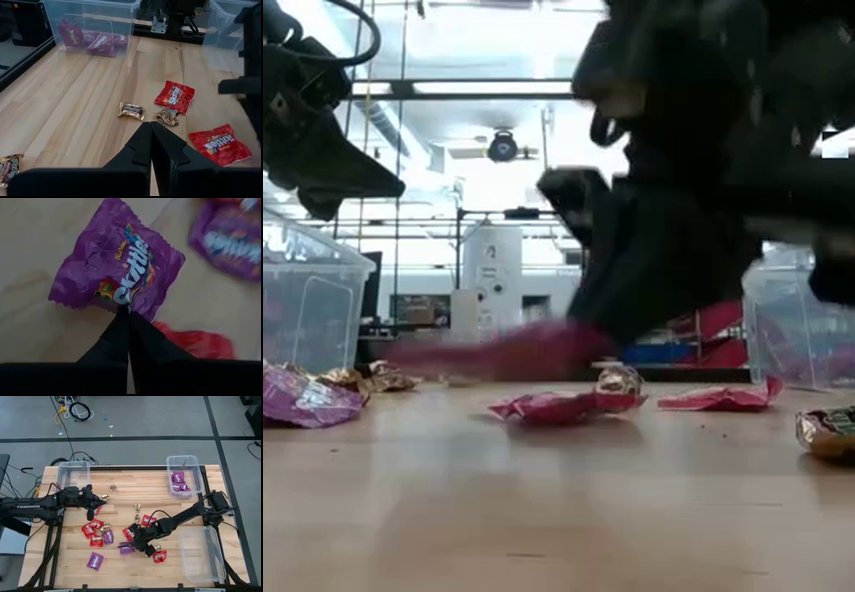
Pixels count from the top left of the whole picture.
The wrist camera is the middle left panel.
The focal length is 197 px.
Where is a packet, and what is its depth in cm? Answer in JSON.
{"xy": [117, 267], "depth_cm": 9.9}
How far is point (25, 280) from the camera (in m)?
0.130
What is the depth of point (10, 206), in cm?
14.3
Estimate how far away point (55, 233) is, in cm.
14.6
